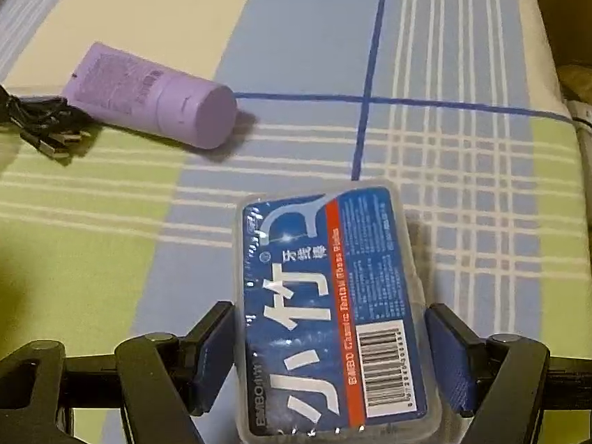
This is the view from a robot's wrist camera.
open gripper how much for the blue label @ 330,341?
4.2 cm
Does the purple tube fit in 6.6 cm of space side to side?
yes
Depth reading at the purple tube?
22.2 cm
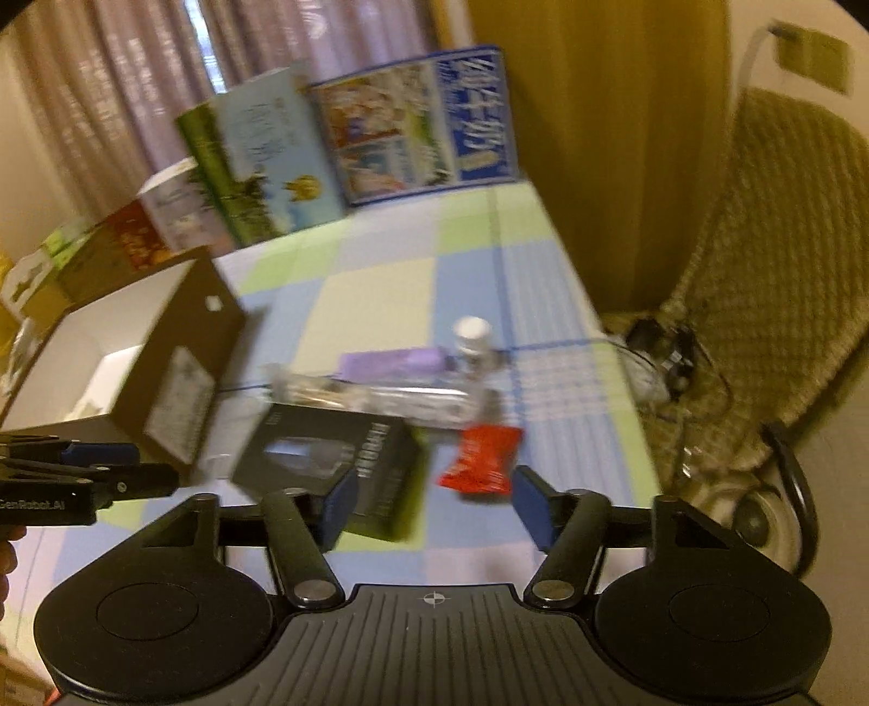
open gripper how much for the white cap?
2.9 cm
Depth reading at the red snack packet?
26.9 cm
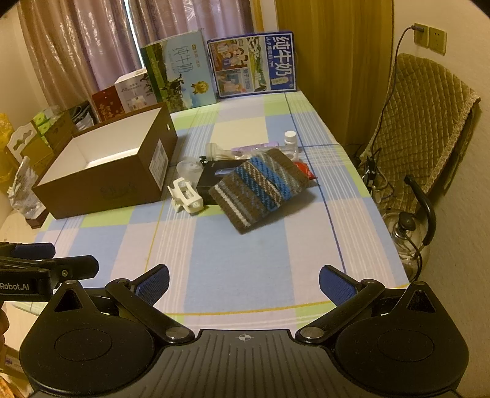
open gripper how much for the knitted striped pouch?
8.9 cm
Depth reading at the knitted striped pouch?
34.5 cm
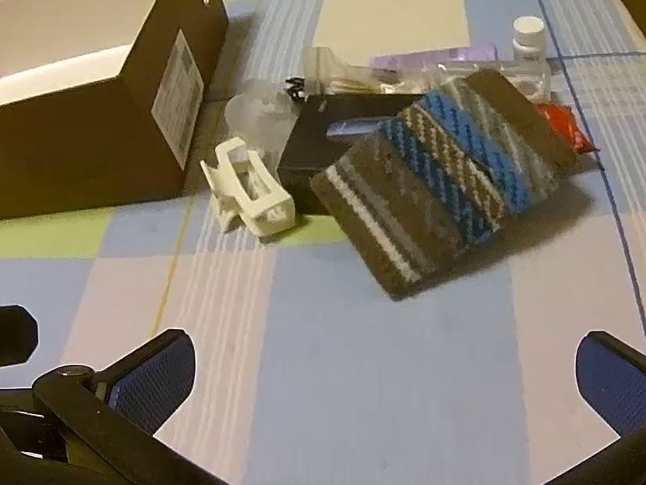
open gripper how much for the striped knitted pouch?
8.9 cm
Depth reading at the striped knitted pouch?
33.2 cm
